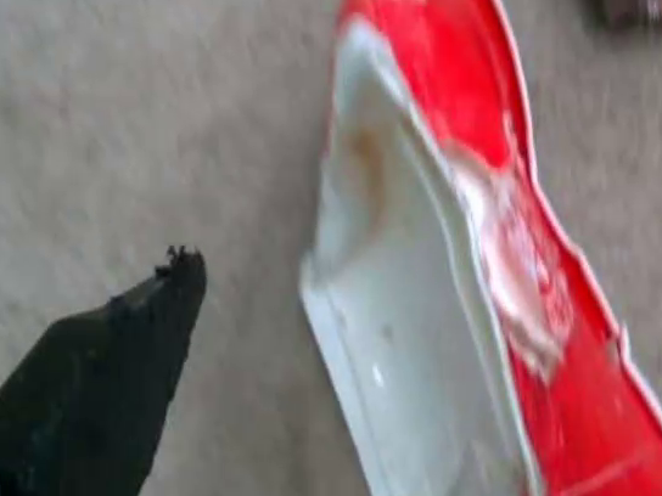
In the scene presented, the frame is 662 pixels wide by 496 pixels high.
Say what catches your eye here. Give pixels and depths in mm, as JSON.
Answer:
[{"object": "red-and-white wrapper", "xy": [503, 347], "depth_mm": 143}]

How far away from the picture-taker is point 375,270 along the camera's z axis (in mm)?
179

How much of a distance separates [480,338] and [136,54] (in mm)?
163

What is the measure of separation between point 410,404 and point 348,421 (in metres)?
0.022

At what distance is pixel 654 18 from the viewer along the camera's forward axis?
231mm

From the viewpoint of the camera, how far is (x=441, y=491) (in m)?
0.164

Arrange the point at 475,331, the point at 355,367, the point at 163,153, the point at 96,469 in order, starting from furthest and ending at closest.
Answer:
the point at 163,153
the point at 355,367
the point at 475,331
the point at 96,469

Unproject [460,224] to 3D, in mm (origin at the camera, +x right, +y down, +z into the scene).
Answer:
(33, -4, 147)

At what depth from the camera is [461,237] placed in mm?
147

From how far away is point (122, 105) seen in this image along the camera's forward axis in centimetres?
23.2

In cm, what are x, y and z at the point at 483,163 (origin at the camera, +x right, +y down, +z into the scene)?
(4.3, -1.8, 16.4)

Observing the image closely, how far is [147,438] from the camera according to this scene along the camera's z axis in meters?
0.100

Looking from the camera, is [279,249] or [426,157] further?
[279,249]

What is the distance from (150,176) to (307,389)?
0.082 metres

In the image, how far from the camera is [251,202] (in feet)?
0.717

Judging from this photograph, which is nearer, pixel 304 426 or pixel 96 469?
pixel 96 469

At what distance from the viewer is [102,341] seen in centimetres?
9.0

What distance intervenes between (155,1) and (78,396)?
0.192 metres
